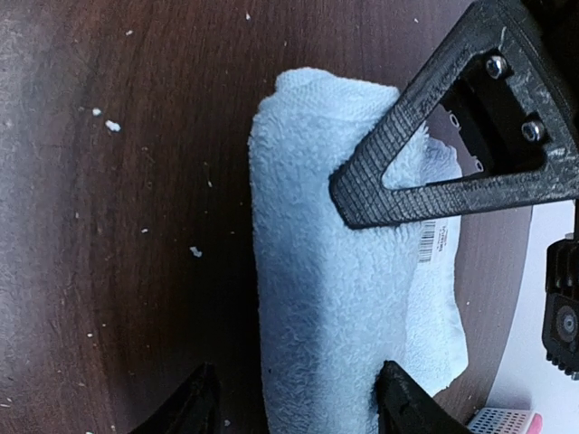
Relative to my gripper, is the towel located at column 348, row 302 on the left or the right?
Right.

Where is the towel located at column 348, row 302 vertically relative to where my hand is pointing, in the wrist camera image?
30 mm up.

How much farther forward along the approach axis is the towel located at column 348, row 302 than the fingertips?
Roughly 5 mm.

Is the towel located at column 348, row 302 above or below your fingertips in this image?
Above.

